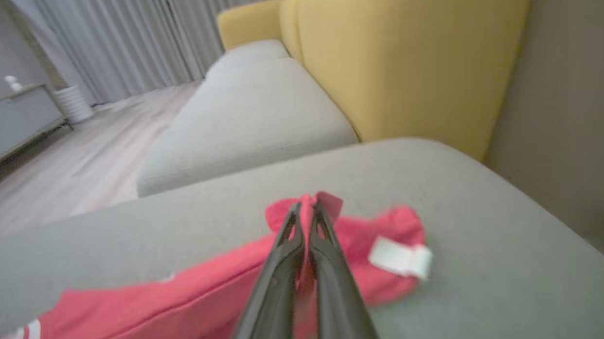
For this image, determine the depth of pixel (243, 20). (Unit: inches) 94 in.
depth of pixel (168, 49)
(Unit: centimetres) 313 cm.
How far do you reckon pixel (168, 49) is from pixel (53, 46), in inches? 50 in.
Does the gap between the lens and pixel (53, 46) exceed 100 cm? Yes.
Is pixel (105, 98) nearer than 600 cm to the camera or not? Yes.
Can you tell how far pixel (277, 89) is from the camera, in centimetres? 85 cm.
